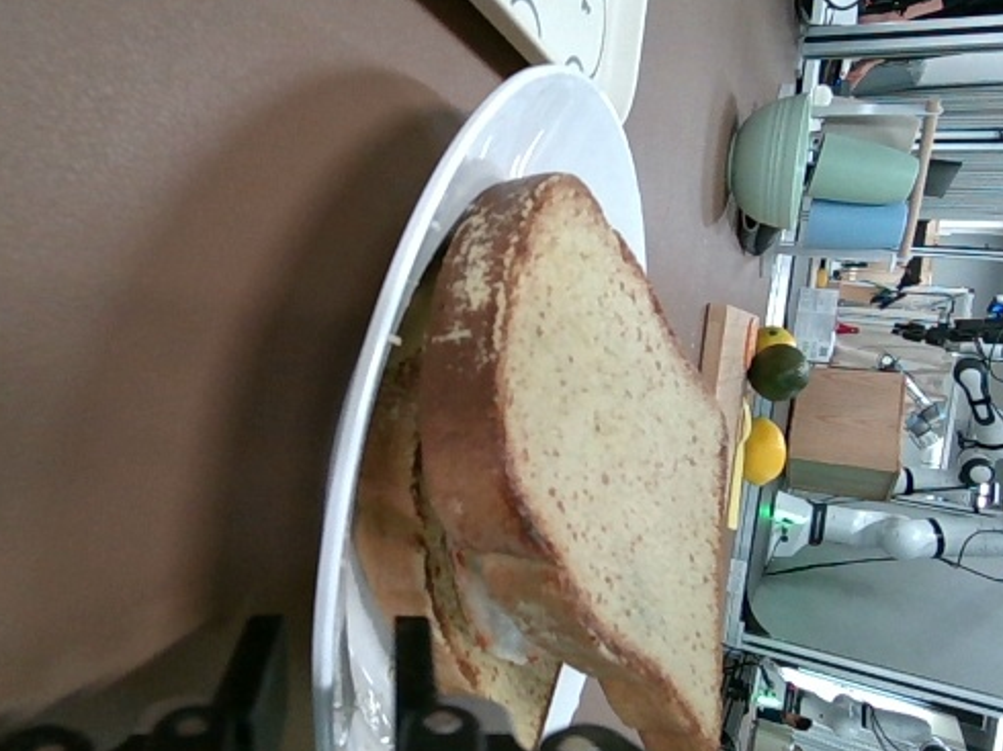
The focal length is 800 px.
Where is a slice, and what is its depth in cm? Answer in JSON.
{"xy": [572, 430], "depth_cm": 16.9}
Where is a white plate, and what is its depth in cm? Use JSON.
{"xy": [549, 119], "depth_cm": 20.6}
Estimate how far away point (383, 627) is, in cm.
18.6
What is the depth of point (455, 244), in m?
0.172
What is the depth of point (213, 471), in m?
0.149
